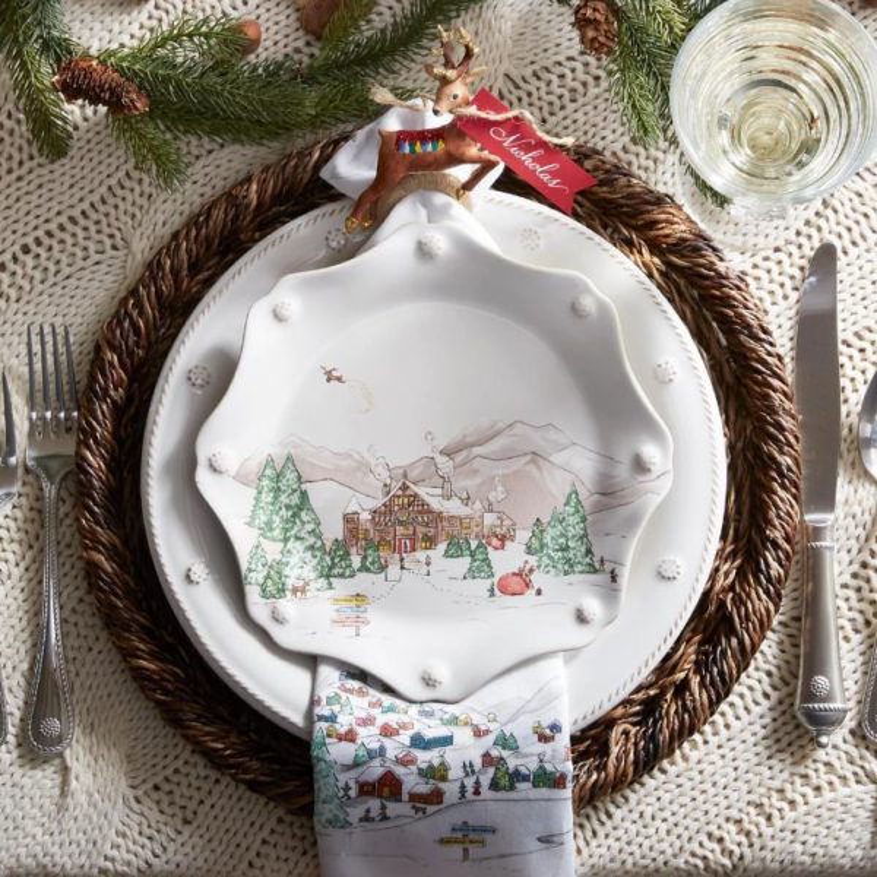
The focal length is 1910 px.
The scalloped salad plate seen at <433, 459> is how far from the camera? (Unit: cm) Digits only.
93.3

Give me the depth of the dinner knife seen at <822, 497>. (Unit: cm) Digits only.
94.6

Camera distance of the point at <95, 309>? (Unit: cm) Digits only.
96.7

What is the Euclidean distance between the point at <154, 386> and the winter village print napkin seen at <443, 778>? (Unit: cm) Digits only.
24.1

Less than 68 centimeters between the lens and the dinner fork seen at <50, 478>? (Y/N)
N

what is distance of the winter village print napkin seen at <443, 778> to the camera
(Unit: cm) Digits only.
90.6

